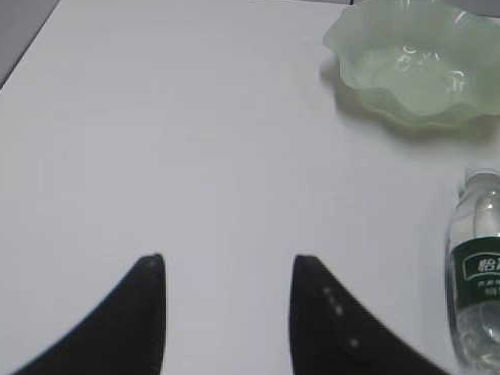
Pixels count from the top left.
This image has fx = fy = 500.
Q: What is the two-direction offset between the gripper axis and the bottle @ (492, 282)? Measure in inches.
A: 7.4 right, 5.2 down
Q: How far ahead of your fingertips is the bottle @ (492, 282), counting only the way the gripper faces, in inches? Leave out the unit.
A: 7.6
